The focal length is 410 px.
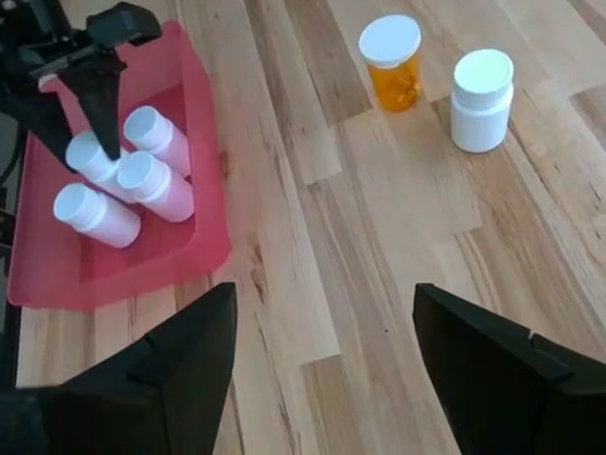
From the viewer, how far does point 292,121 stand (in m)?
0.392

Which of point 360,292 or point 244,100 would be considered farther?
point 244,100

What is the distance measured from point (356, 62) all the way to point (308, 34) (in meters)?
0.072

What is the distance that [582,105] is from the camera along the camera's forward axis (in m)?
0.308

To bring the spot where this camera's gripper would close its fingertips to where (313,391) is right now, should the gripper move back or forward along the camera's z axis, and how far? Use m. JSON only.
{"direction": "forward", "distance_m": 0.185}

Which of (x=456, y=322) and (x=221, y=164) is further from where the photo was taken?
(x=221, y=164)

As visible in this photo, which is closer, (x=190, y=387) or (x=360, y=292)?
(x=190, y=387)

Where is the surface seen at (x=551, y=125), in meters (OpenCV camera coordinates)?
(0.186, -0.076, 0.311)

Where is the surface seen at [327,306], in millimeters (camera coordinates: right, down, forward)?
(19, 60, 315)

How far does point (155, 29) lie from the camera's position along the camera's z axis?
0.307 metres

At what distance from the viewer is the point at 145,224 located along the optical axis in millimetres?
402

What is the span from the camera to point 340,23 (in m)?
0.419

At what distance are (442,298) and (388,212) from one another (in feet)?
0.776

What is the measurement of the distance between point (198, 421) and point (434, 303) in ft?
0.180

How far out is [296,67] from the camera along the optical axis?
416 mm

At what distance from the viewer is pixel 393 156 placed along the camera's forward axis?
1.128 feet

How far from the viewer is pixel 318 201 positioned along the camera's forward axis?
0.351 m

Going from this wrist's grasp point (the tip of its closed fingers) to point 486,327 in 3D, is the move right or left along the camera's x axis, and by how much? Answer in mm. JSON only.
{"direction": "right", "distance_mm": 27}

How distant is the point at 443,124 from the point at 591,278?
0.155 meters

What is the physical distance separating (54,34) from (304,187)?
0.224 m

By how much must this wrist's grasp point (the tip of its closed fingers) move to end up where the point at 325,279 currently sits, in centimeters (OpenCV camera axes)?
(0.9, 2.3, 21.4)

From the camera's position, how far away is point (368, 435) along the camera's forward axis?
273 mm

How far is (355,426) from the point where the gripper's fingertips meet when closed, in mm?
207

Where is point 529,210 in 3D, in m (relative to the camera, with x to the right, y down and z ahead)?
(0.161, -0.012, 0.293)

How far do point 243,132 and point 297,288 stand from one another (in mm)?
173

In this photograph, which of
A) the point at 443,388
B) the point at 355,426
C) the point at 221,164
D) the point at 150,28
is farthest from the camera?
the point at 221,164

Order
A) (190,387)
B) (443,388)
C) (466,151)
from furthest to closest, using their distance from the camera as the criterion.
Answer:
(466,151)
(443,388)
(190,387)
